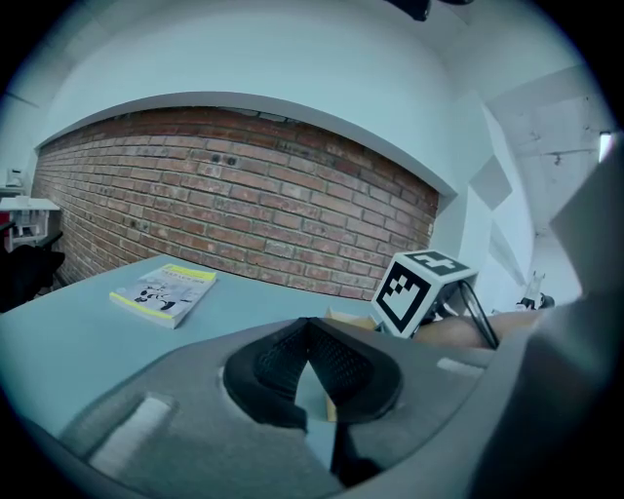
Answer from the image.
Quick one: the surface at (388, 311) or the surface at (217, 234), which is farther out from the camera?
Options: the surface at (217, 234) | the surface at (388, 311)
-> the surface at (217, 234)
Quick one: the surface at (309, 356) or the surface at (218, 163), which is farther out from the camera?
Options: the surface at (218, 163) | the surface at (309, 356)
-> the surface at (218, 163)
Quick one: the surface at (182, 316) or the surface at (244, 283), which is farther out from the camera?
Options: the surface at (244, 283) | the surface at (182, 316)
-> the surface at (244, 283)
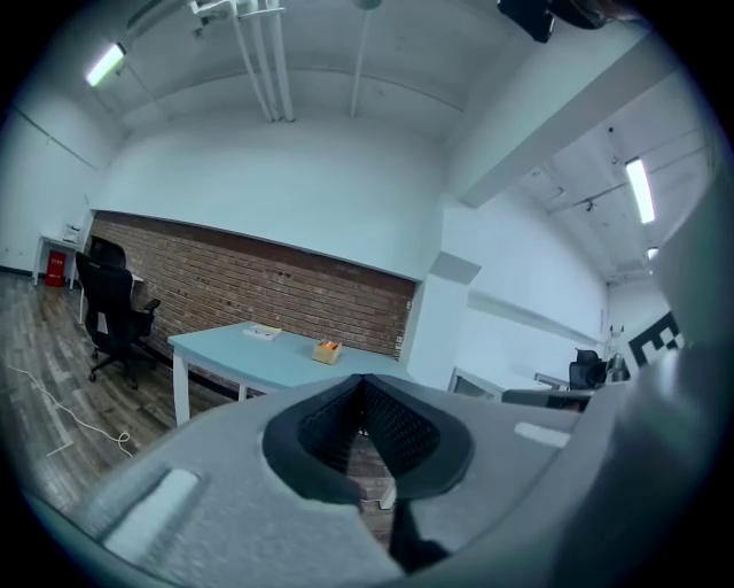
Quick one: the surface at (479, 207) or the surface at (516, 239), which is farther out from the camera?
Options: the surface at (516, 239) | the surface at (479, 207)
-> the surface at (516, 239)
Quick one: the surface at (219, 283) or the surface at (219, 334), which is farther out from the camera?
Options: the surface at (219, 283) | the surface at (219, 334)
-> the surface at (219, 283)
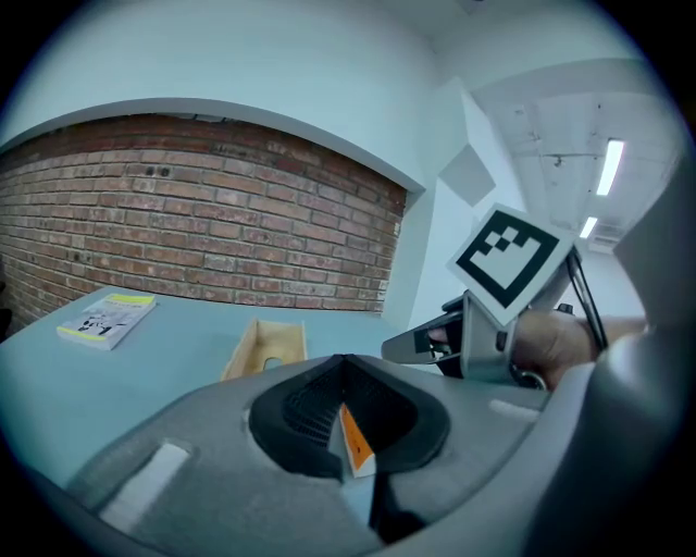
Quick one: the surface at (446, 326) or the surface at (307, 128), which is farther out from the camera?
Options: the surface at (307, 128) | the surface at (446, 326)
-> the surface at (307, 128)
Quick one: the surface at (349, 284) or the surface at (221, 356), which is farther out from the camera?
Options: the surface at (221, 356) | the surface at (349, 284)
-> the surface at (349, 284)
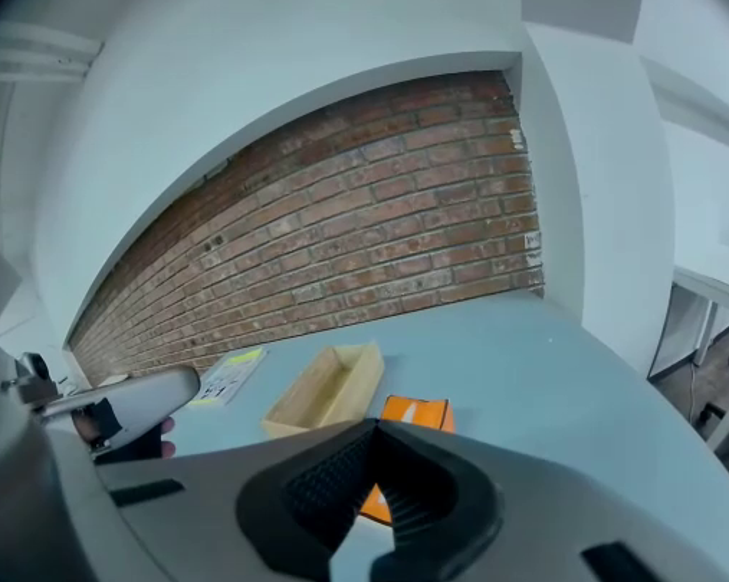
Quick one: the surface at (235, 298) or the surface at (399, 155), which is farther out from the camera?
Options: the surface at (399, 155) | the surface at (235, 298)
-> the surface at (235, 298)
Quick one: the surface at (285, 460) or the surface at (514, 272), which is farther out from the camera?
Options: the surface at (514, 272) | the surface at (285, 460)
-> the surface at (514, 272)
